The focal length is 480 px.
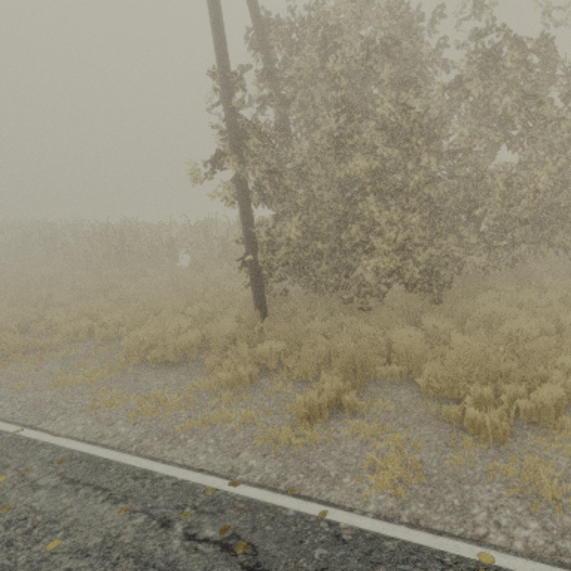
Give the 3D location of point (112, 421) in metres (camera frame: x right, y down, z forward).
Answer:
(-2.69, 2.20, 7.79)

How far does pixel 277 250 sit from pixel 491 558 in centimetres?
794

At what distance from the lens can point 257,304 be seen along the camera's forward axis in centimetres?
1065

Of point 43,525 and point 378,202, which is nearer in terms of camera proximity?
point 43,525

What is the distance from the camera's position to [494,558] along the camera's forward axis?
3643mm

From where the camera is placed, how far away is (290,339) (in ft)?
30.5

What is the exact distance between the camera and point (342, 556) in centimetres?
400

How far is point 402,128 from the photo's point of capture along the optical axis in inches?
336

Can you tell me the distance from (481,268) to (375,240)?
255 centimetres

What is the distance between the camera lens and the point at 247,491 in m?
5.21

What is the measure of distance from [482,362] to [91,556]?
17.8 feet

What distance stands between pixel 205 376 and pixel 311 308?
3.37 m

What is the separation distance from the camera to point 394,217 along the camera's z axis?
856 cm

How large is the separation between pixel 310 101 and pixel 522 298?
612 centimetres

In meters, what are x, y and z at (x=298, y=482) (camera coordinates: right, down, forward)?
(0.16, 2.32, 5.37)

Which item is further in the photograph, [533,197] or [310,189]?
[310,189]

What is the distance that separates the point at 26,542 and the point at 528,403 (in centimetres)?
595

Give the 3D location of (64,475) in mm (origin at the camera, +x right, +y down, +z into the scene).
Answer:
(-2726, 2412, 6174)

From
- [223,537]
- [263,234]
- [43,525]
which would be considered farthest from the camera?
[263,234]

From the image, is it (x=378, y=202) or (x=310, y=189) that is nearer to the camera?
(x=378, y=202)

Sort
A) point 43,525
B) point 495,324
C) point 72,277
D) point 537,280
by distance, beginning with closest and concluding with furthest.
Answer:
point 43,525
point 495,324
point 537,280
point 72,277

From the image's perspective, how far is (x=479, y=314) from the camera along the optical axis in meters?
8.82
